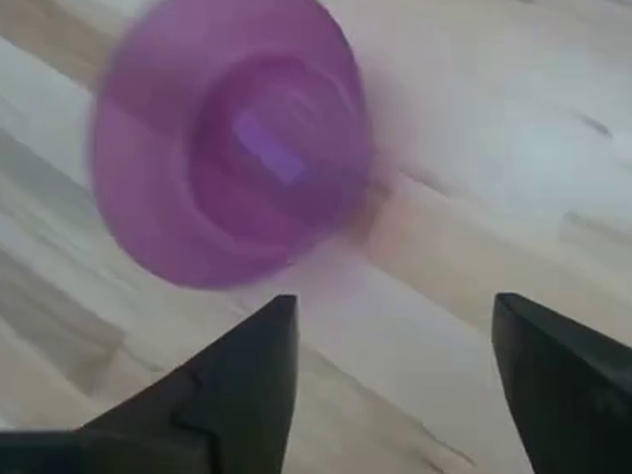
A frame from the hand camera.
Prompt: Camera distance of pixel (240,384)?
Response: 7.0cm

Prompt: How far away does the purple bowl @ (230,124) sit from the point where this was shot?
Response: 25.7cm

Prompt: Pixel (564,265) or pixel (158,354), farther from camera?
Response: Pixel (158,354)

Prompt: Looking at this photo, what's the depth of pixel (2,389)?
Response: 31.2cm

